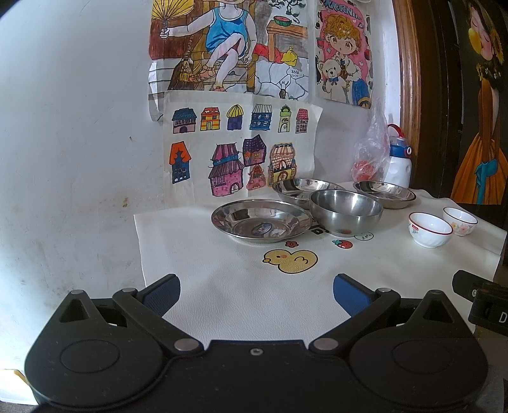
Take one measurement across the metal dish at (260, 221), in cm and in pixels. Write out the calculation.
True span ≈ 15.4 cm
Edges: (211, 221), (311, 221)
Apparent span = 311 - 211 = 100 px
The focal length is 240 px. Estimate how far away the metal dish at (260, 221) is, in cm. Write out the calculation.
Depth = focal length * true span / apparent span = 240 * 15.4 / 100 = 37.0 cm
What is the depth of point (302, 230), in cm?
35.1
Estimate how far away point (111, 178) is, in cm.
38.2
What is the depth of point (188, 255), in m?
0.311
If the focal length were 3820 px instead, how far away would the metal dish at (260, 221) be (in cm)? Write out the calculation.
Depth = focal length * true span / apparent span = 3820 * 15.4 / 100 = 588.3 cm
